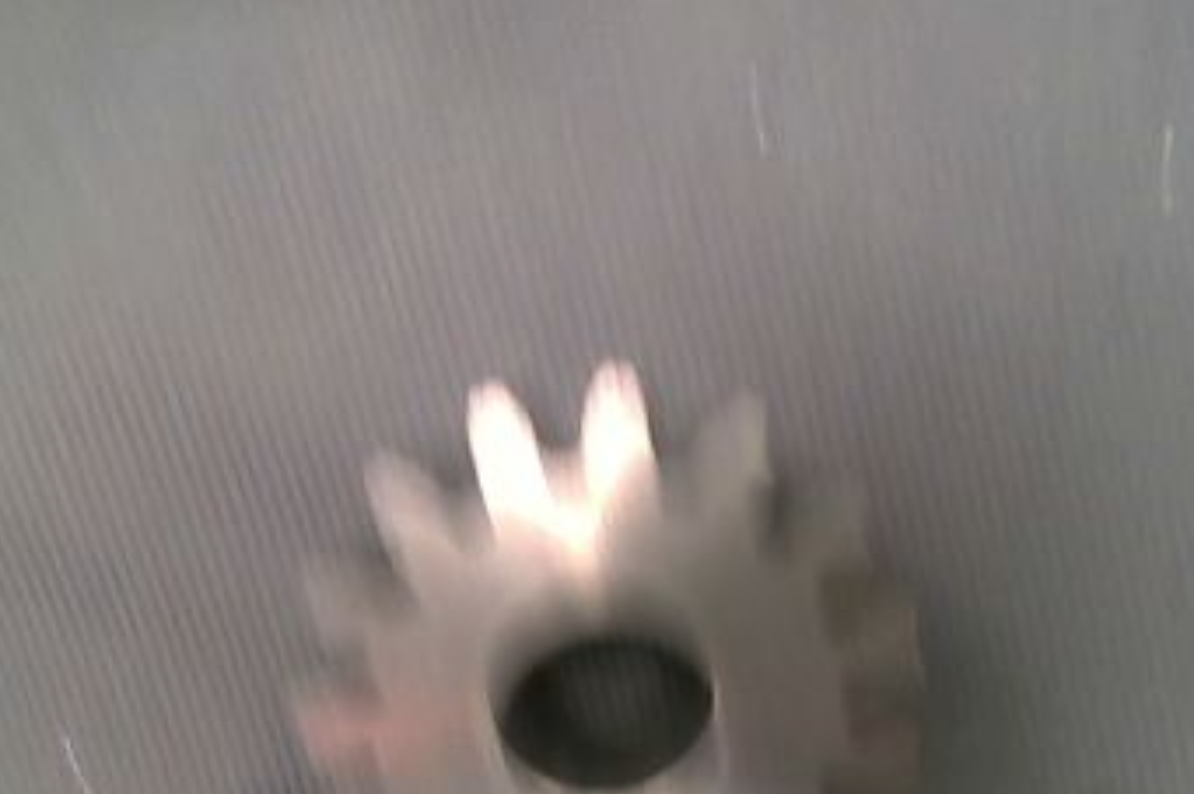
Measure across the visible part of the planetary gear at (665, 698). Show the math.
Actual size ≈ 4.7 cm
Edge pixels: (333, 670), (916, 720)
Size in the image = √((916 - 333)² + (720 - 670)²) = 585 px
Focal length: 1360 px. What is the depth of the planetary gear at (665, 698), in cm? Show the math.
Depth = focal length · actual size / size in the image = 1360 · 4.7 / 585 = 10.9 cm
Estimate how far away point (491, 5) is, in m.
0.11
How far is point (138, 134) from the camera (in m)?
0.11
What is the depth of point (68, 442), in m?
0.11
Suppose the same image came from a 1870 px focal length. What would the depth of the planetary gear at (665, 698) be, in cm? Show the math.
Depth = focal length · actual size / size in the image = 1870 · 4.7 / 585 = 15.0 cm
